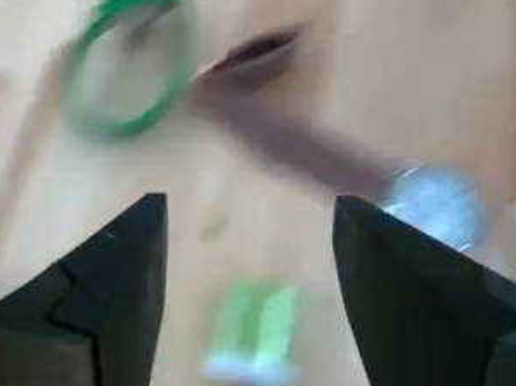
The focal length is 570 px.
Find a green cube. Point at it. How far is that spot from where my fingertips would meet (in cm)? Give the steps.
Where the fingertips would meet: pixel (253, 218), depth ≈ 10.9 cm
Green cube: pixel (250, 328), depth ≈ 19.9 cm
Forward = object depth − fingertip depth = 19.9 − 10.9 = 9.0 cm
Right of the fingertips ≈ 0.8 cm
Down from the fingertips ≈ 5.4 cm
Straight-line distance = √(forward² + right² + down²) = √(9.0² + 0.8² + 5.4²) = 10.5 cm
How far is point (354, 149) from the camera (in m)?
0.26
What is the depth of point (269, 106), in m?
0.27
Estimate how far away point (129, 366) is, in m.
0.07
